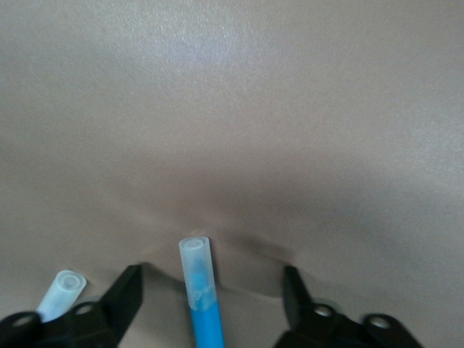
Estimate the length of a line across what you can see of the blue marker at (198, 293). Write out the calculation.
Real size ≈ 1.5 cm
Edge pixels: (187, 295), (215, 291)
Size in pixels = √((215 − 187)² + (295 − 291)²) = 28 px
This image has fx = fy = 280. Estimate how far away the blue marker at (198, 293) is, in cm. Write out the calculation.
Distance from the camera = focal length × real size / size in pixels = 280 × 1.5 / 28 = 15.0 cm
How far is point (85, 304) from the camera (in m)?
0.112
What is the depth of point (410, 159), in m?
0.134
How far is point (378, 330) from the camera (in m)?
0.096
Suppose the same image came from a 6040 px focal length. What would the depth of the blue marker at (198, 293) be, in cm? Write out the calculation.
Distance from the camera = focal length × real size / size in pixels = 6040 × 1.5 / 28 = 323.6 cm
